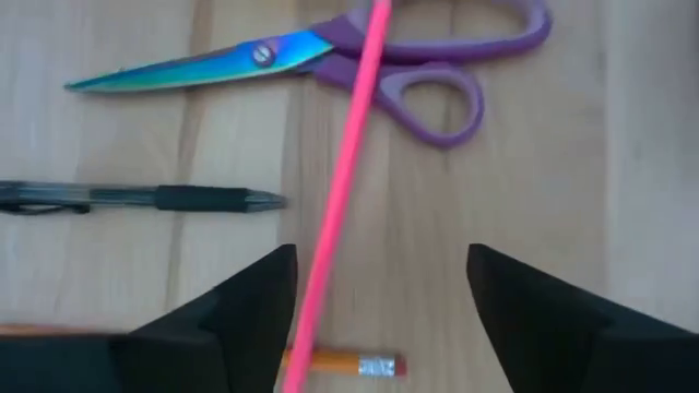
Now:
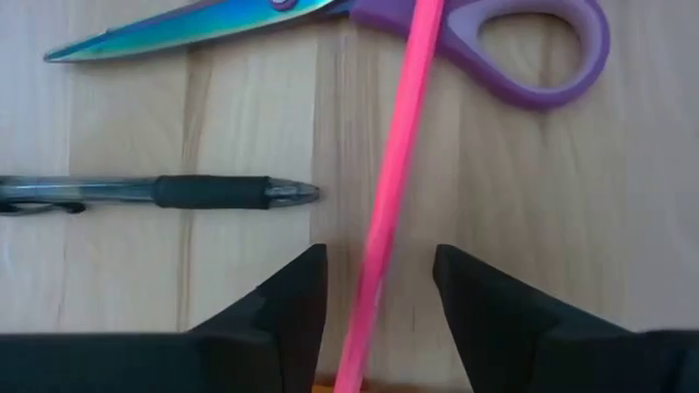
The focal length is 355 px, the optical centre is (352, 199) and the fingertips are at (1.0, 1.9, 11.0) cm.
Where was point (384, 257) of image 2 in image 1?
[331, 252]
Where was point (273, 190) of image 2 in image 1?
[251, 198]
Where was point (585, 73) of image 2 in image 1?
[469, 125]
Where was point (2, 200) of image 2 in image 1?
[14, 201]
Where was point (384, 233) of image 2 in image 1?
[332, 234]
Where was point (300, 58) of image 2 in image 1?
[274, 103]
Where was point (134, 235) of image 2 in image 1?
[133, 231]
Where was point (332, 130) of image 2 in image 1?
[297, 155]
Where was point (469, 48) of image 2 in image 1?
[394, 103]
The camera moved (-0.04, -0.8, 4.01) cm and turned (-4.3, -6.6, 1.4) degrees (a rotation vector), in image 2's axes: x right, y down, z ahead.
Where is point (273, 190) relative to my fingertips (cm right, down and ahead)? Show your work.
In image 1: (251, 198)
Lens distortion: small
With the camera's turn undone = (251, 198) rotated by (4.3, 6.6, -1.4) degrees = (293, 174)
Parallax in x = 293 - 273 = 20 px
Pixels from centre = 293 - 352 = -59 px
Depth = (focal length * move right - pixels from centre * move ahead) / parallax = (355 * (-0.04) - (-59) * 4.01) / 20 = (-14.2 - (-236.59)) / 20 = 222.39 / 20 = 11.1 cm
Right of the camera = (x - centre x) * depth / focal length = (273 - 352) * 11.1 / 355 = -2.5 cm
Down from the camera = (y - centre y) * depth / focal length = (190 - 199) * 11.1 / 355 = -0.3 cm
Offset = (right, down, depth) - fingertips = (-2.5, -0.3, 11.1) - (1.0, 1.9, 11.0) = (-3.5, -2.2, 0.1) cm
Would closing now pinch that exact spot? no
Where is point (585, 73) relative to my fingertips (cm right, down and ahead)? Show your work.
In image 1: (469, 125)
Lens distortion: small
With the camera's turn undone = (469, 125) rotated by (4.3, 6.6, -1.4) degrees = (517, 89)
Parallax in x = 517 - 585 = -68 px
Pixels from centre = 517 - 352 = 165 px
Depth = (focal length * move right - pixels from centre * move ahead) / parallax = (355 * (-0.04) - 165 * 4.01) / (-68) = (-14.2 - 661.65) / (-68) = -675.85 / (-68) = 9.9 cm
Right of the camera = (x - centre x) * depth / focal length = (585 - 352) * 9.9 / 355 = 6.5 cm
Down from the camera = (y - centre y) * depth / focal length = (73 - 199) * 9.9 / 355 = -3.5 cm
Offset = (right, down, depth) - fingertips = (6.5, -3.5, 9.9) - (1.0, 1.9, 11.0) = (5.5, -5.4, -1.1) cm
Would closing now pinch that exact spot? no
